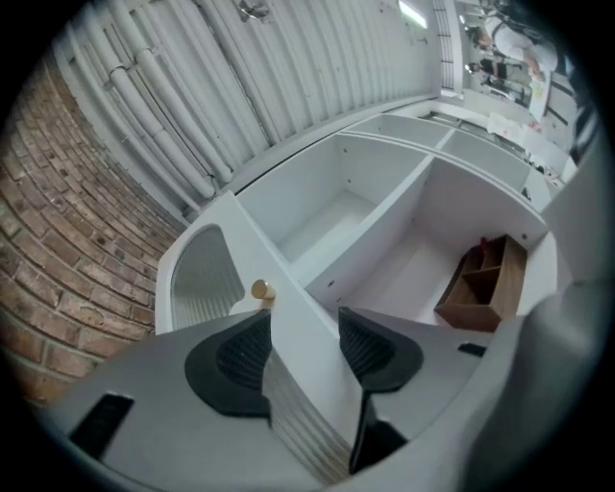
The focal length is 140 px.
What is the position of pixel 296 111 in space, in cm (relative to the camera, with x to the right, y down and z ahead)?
(-10.2, -123.7, 109.5)

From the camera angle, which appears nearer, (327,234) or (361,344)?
(361,344)

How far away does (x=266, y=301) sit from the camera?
0.13m

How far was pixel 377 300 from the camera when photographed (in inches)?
13.06

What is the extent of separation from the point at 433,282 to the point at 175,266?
0.59 meters

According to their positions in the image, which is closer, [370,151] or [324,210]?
[370,151]

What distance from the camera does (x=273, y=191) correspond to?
0.41 metres

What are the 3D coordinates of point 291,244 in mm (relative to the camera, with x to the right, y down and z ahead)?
(-56, 8, 517)

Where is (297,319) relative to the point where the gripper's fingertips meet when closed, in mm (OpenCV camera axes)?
(-17, 15, 9)

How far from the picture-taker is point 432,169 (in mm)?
250

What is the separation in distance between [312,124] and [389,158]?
1376 mm

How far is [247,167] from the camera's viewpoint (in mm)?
1048

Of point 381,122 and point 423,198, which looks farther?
point 381,122

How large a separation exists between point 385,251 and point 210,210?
403mm

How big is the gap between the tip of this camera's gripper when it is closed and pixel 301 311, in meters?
0.02

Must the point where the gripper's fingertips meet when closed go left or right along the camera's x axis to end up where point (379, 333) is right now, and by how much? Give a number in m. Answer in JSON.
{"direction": "right", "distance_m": 0.025}

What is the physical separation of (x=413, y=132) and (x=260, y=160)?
3.419 ft

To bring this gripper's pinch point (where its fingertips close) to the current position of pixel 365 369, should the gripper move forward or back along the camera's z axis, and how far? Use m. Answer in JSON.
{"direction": "back", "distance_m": 0.046}

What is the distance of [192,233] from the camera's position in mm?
223

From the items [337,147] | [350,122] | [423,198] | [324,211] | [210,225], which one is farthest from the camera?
[350,122]

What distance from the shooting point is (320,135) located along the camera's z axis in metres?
1.19

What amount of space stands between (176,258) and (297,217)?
39.0 cm

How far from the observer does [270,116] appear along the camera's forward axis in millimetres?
1003

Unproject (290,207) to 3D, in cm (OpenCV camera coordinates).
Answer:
(-5.6, -12.0, 47.9)

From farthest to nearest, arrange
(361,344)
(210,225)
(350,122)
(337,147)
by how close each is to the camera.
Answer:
(350,122) → (337,147) → (210,225) → (361,344)

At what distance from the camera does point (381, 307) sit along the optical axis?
12.63 inches

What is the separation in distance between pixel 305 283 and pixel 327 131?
5.083ft
